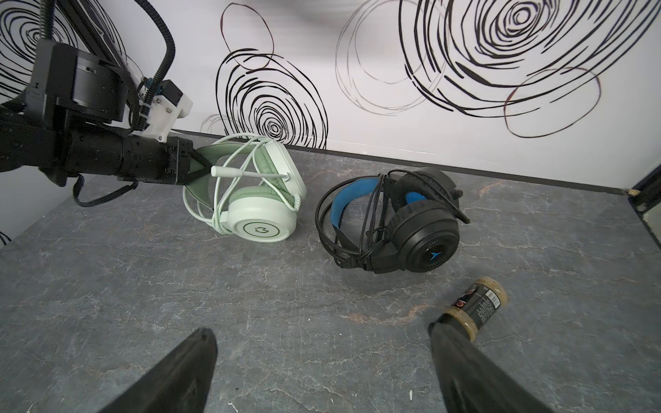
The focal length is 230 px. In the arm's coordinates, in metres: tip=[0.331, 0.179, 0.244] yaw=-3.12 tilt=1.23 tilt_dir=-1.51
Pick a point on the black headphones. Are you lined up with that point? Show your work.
Black headphones: at (411, 244)
Where the gripper would land, going straight down: (340, 403)
Error right in the picture ≈ 0.102 m
Error up in the picture ≈ 0.140 m
Picture right, in the arm's axes = (cos(yaw), sin(yaw)) = (cos(-3.12), sin(-3.12)) = (-1.000, -0.022)
Picture up, in the arm's axes = (-sin(yaw), cos(yaw)) = (0.022, -1.000)
Move = error right × picture right + error up × picture up = 0.102 × (-1.000, -0.022) + 0.140 × (0.022, -1.000) = (-0.099, -0.142) m
Target = tip + move = (0.331, 0.179) + (-0.099, -0.142) = (0.232, 0.037) m
Length of the move = √((-0.099)² + (-0.142)²) = 0.173 m
Lined up (within 0.02 m)? 0.173 ≥ 0.02, so no
